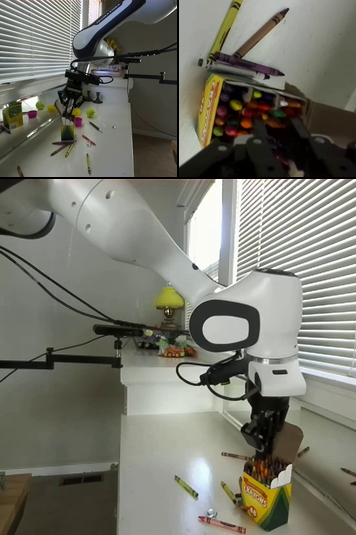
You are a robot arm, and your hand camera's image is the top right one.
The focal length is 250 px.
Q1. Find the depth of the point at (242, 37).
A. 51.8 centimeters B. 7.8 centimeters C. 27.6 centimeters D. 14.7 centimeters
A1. C

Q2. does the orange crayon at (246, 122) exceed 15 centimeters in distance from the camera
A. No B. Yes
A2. B

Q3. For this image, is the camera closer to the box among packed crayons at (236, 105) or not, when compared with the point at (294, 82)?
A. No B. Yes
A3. B

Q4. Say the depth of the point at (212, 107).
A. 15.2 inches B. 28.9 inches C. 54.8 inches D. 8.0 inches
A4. D

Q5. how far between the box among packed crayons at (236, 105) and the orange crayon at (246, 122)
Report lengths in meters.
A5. 0.015 meters.

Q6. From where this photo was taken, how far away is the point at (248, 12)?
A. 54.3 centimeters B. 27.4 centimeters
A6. B

